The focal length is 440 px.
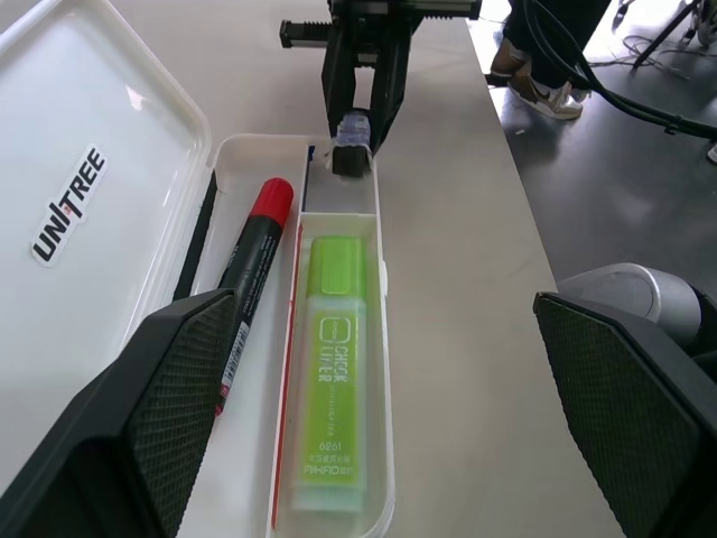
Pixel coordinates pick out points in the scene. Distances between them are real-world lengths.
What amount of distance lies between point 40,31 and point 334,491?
0.18 m

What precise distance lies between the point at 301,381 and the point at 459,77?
0.30 meters

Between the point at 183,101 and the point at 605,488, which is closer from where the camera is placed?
the point at 605,488

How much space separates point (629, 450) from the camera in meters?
0.07

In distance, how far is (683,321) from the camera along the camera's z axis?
1.097ft

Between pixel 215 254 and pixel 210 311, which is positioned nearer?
pixel 210 311

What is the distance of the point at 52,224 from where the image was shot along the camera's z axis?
5.38 inches

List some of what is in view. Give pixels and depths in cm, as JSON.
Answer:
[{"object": "slim red marker", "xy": [254, 269], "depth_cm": 19.4}]

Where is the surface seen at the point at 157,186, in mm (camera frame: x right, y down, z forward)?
(-87, -37, 190)

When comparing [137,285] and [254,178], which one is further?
[254,178]

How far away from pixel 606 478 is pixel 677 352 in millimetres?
24

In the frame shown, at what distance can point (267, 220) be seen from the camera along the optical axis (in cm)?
21.0

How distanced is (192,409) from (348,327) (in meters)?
0.10

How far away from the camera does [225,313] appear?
0.312ft

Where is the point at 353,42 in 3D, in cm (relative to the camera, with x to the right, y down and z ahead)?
(-0.2, -12.3, 23.6)

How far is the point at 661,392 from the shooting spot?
0.06 meters

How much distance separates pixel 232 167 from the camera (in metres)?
0.25

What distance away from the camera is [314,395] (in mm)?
156
